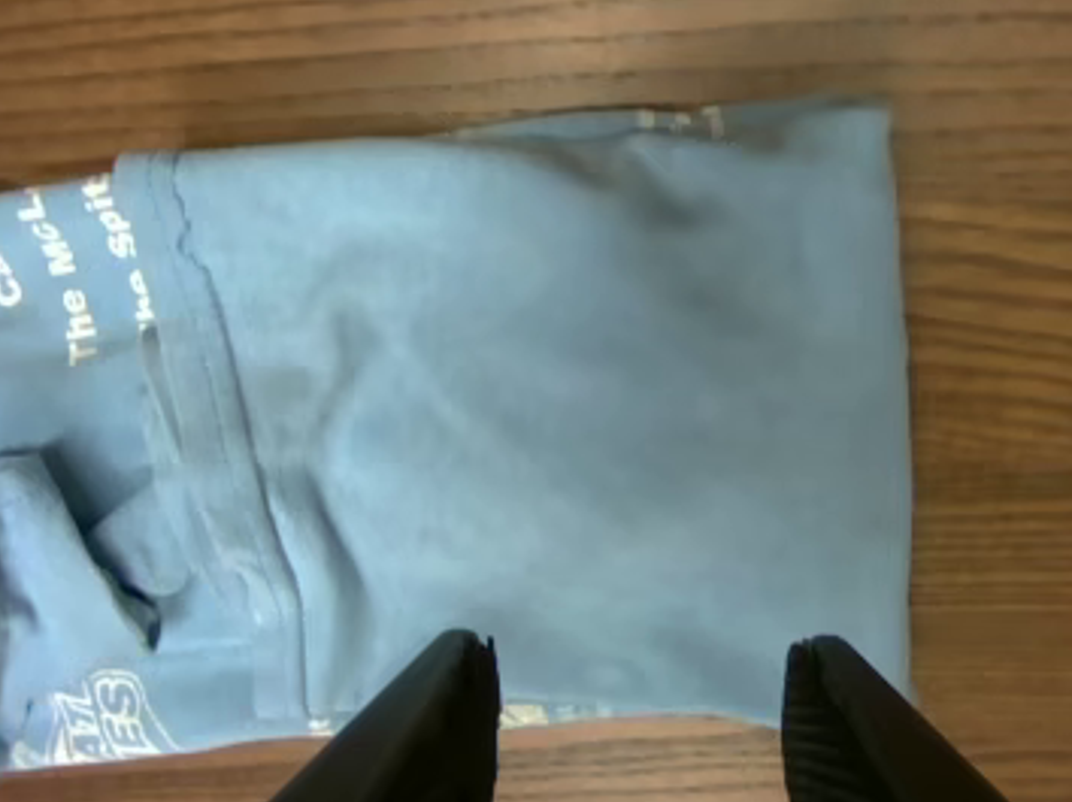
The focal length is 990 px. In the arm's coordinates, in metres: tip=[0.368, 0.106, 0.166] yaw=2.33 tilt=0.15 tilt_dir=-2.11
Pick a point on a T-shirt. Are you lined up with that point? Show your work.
T-shirt: pixel (177, 425)
Spot straight below the gripper: (666, 281)
Offset right in the image ≈ -0.133 m
Offset up in the image ≈ -0.042 m
Image right, in the arm's axes = (cos(yaw), sin(yaw)) = (cos(2.33), sin(2.33)) = (-0.688, 0.725)
Image up, in the arm's axes = (-sin(yaw), cos(yaw)) = (-0.725, -0.688)
Move = offset right × image right + offset up × image up = -0.133 × (-0.688, 0.725) + (-0.042) × (-0.725, -0.688) = (0.122, -0.068) m
Goal = tip + move = (0.368, 0.106) + (0.122, -0.068) = (0.490, 0.038) m
Distance to move = √(0.122² + (-0.068)²) = 0.140 m
Lined up (within 0.02 m)? 0.140 ≥ 0.02, so no
